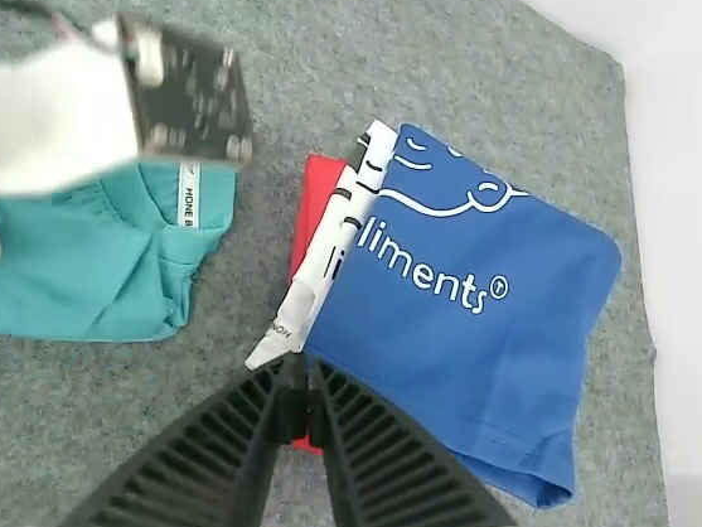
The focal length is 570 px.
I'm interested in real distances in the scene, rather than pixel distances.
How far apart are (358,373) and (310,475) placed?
8.1cm

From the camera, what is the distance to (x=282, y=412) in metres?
0.122

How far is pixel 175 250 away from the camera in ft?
0.881

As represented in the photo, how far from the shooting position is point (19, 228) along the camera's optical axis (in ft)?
0.757

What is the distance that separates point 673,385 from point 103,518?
0.510 m

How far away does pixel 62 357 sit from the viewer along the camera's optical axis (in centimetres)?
25.4

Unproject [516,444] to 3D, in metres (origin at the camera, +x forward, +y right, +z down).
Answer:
(0.266, 0.077, 0.085)

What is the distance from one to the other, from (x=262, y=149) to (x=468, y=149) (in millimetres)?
173

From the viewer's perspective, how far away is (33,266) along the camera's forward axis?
0.766 feet

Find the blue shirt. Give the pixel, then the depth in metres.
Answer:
(485, 313), 0.300 metres

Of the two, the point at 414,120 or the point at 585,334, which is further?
the point at 414,120

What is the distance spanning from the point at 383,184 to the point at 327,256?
49mm

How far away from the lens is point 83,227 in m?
0.245

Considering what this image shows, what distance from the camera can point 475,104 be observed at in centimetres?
45.4

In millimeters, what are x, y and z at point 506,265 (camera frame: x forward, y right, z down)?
(313, 85, 1)

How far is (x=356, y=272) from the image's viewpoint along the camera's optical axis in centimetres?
27.8

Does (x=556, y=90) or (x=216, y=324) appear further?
(x=556, y=90)

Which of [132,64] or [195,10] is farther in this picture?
[195,10]
